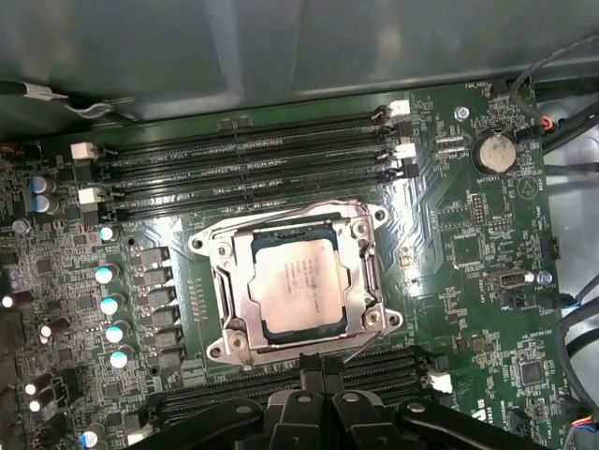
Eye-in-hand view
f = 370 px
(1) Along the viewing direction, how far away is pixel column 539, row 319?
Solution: 20.6cm
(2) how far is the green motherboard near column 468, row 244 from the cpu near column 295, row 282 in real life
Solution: 9.7cm
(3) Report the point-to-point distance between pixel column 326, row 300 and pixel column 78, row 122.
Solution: 14.6cm
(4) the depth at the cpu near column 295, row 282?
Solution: 18.4cm
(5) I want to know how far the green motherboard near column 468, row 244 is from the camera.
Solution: 20.1cm
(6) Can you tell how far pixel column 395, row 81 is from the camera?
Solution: 18.6cm
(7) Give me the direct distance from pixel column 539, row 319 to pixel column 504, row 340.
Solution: 2.4cm
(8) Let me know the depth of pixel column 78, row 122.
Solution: 17.3cm
